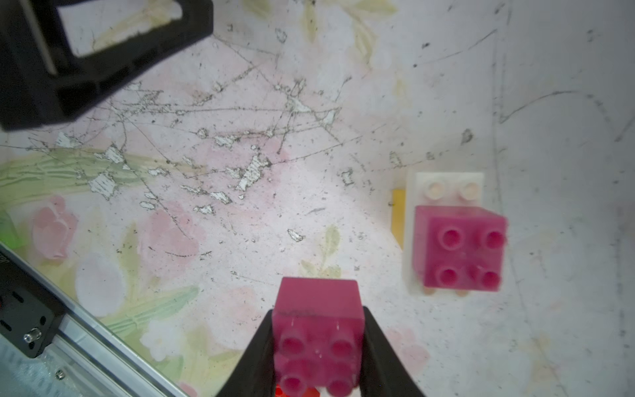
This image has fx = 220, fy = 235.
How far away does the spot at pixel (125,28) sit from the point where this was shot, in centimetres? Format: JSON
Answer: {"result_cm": 18.3}
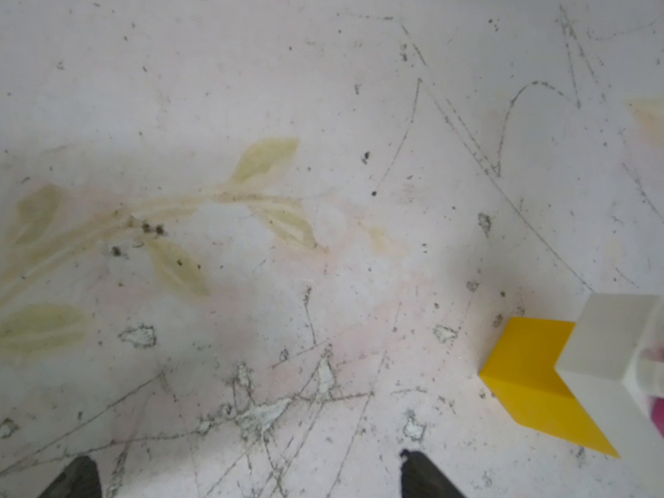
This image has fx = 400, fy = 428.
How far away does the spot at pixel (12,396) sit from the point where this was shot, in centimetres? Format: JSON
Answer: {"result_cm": 9.5}
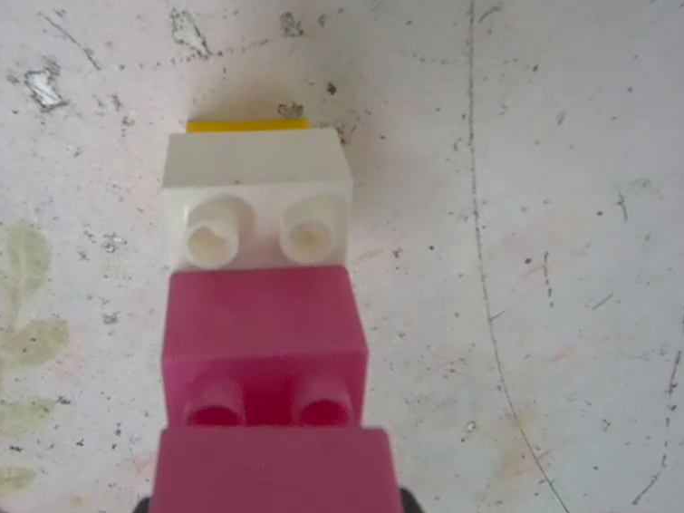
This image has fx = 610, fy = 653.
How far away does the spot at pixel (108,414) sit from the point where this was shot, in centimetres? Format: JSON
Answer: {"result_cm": 20.4}
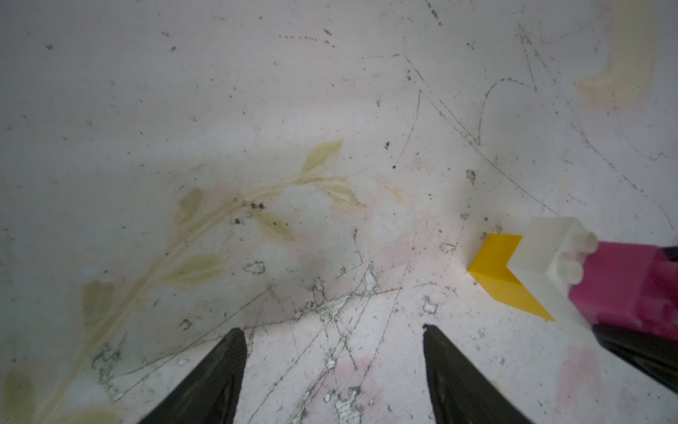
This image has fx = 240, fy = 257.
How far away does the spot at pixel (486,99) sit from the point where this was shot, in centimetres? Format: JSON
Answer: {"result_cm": 17.4}
